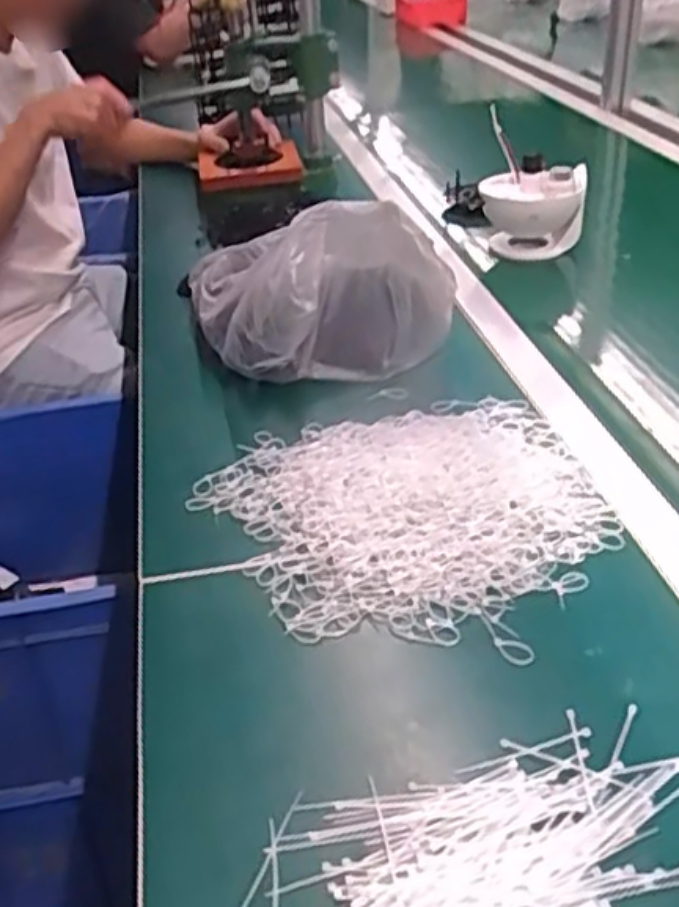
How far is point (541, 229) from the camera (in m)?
1.059
